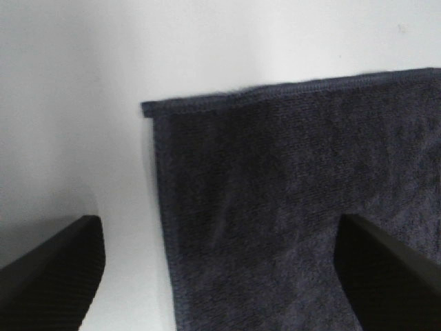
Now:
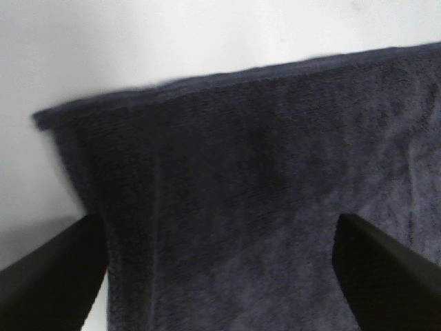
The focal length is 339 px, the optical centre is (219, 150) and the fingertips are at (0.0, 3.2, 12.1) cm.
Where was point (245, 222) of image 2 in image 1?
[302, 218]
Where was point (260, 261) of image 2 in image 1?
[313, 254]
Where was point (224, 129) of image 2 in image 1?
[290, 133]
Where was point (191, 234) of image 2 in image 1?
[259, 225]
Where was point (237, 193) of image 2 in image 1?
[297, 191]
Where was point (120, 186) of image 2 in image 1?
[205, 177]
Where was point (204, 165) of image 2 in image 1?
[272, 164]
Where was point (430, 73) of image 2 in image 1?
out of view
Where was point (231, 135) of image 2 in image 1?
[295, 139]
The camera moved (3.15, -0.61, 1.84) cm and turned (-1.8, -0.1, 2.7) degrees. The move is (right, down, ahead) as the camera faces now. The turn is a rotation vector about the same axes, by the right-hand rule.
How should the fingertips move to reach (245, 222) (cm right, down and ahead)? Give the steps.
In image 1: (302, 218)
Lens distortion: small
With the camera's turn undone = (302, 218) rotated by (1.8, 0.1, -2.7) degrees = (305, 203)
Disparity in x = 305 - 245 = 60 px
Pixels from centre = 305 - 219 = 86 px
Depth = (focal length · move right - pixels from centre · move ahead) / disparity = (339 · 3.15 - 86 · 1.84) / 60 = (1067.85 - 158.24) / 60 = 909.61 / 60 = 15.2 cm
Right of the camera = (x - centre x) · depth / focal length = (245 - 219) · 15.2 / 339 = 1.2 cm
Down from the camera = (y - centre y) · depth / focal length = (222 - 150) · 15.2 / 339 = 3.2 cm
From the fingertips = (right, down, depth) - fingertips = (1.2, 3.2, 15.2) - (0.0, 3.2, 12.1) = (1.2, 0.0, 3.1) cm
Would closing now pinch that exact spot? no
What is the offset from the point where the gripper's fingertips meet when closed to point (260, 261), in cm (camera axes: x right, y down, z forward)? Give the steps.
In image 1: (313, 254)
Lens distortion: small
With the camera's turn undone = (313, 254) rotated by (1.8, 0.1, -2.7) degrees = (317, 238)
Disparity in x = 317 - 260 = 57 px
Pixels from centre = 317 - 219 = 98 px
Depth = (focal length · move right - pixels from centre · move ahead) / disparity = (339 · 3.15 - 98 · 1.84) / 57 = (1067.85 - 180.32) / 57 = 887.53 / 57 = 15.6 cm
Right of the camera = (x - centre x) · depth / focal length = (260 - 219) · 15.6 / 339 = 1.9 cm
Down from the camera = (y - centre y) · depth / focal length = (261 - 150) · 15.6 / 339 = 5.1 cm
From the fingertips = (right, down, depth) - fingertips = (1.9, 5.1, 15.6) - (0.0, 3.2, 12.1) = (1.9, 1.9, 3.5) cm
Would closing now pinch that exact spot? no
